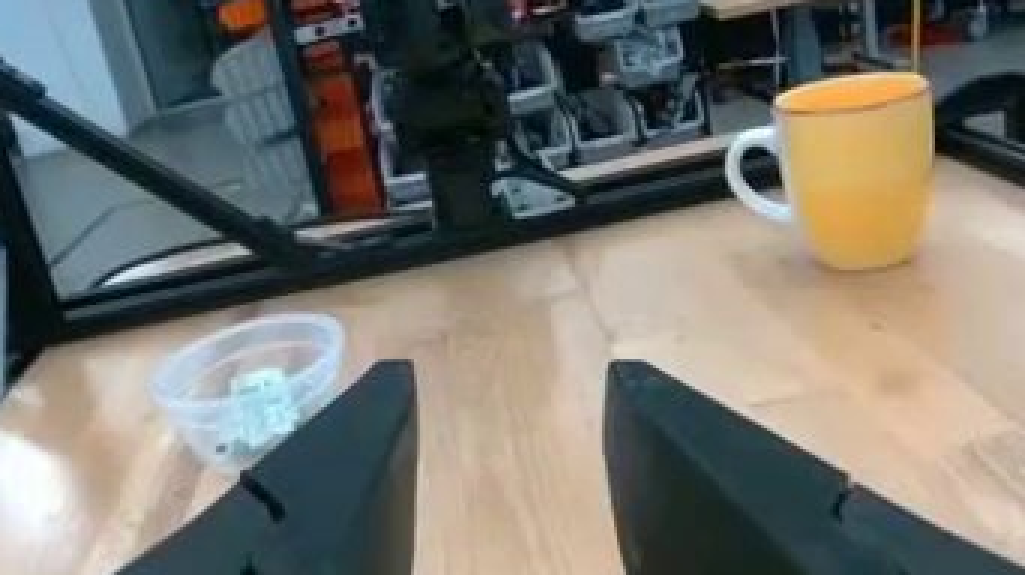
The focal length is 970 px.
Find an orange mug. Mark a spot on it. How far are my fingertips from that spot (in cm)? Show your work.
Where the fingertips would meet: at (505, 398), depth: about 10.9 cm
Orange mug: at (849, 136), depth: about 52.9 cm
Forward = object depth - fingertip depth = 52.9 - 10.9 = 42.0 cm
Right of the fingertips: about 23.0 cm
Down from the fingertips: about -7.2 cm
Total distance = sqrt(forward^2 + right^2 + down^2) = sqrt(42.0^2 + 23.0^2 + (-7.2)^2) = 48.4 cm
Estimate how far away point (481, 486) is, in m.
0.44
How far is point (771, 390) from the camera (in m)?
0.47
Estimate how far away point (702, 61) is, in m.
2.22
